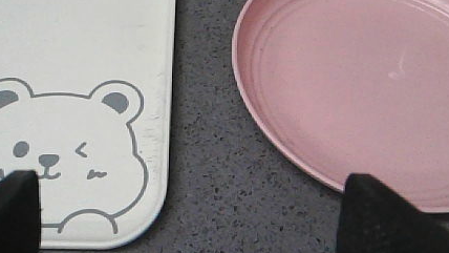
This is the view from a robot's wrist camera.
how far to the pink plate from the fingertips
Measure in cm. 26.5 cm away.
